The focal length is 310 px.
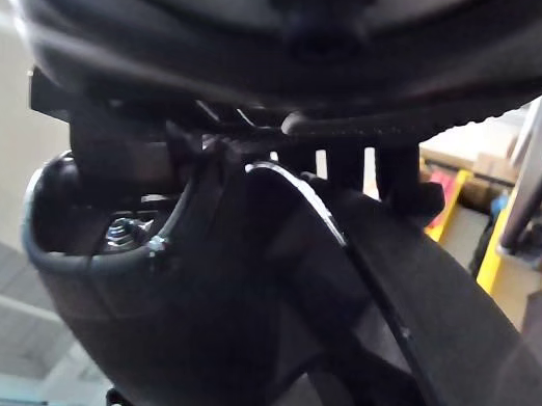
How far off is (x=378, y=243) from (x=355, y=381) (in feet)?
0.096

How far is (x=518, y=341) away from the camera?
0.219 feet

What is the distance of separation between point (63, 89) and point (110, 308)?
4.4cm

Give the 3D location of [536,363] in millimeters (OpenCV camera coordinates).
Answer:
(58, 35, 65)

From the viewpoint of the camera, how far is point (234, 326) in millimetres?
70

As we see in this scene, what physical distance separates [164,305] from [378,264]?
4.5 cm

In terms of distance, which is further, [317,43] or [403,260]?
[403,260]

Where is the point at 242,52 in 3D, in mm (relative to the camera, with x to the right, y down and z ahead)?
(-5, -25, 52)

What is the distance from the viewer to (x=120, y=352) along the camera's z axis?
0.223 feet

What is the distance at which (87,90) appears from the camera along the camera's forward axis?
62 millimetres

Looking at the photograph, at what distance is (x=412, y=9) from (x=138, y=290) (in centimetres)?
6.7

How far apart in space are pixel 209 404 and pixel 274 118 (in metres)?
0.065

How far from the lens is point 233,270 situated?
0.230 feet

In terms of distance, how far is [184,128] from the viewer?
0.067m

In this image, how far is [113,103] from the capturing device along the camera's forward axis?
0.208 feet

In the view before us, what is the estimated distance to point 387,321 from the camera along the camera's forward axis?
60mm

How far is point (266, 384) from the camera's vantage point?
0.073m

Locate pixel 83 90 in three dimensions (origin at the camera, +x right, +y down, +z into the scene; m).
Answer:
(-0.036, -0.022, 0.062)

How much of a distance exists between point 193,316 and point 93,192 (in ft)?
0.113

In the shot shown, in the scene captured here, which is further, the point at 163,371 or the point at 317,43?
the point at 163,371
